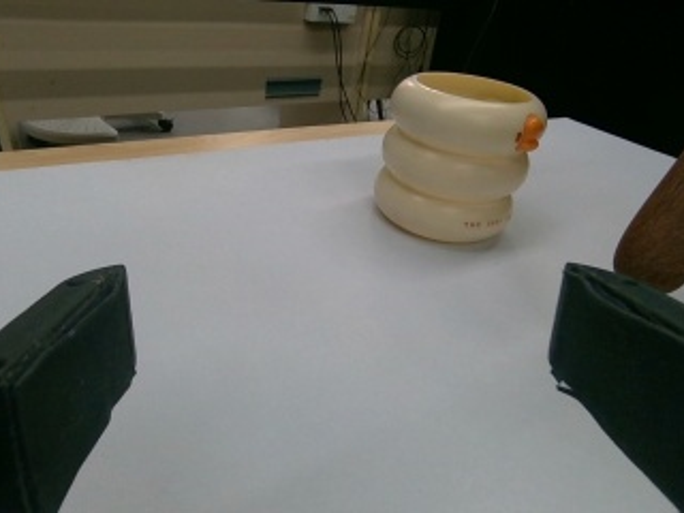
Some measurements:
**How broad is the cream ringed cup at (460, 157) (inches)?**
Looks like 3.8 in.

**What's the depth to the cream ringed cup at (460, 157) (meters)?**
About 0.296 m from the camera.

